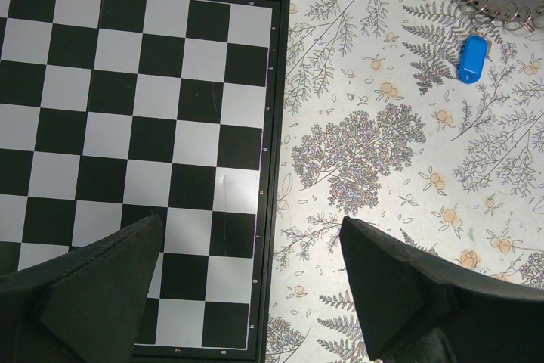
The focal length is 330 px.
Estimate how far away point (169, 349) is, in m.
0.250
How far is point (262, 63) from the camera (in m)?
0.276
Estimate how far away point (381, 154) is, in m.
0.299
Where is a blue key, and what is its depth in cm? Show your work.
Position in the image: (475, 48)
Opposite edges: (466, 82), (479, 35)
Span in pixels = √((479 - 466)² + (82 - 35)²) = 49 px
Actual span ≈ 4.7 cm
Distance from the camera = focal length × actual span / span in pixels = 330 × 4.7 / 49 = 31.7 cm
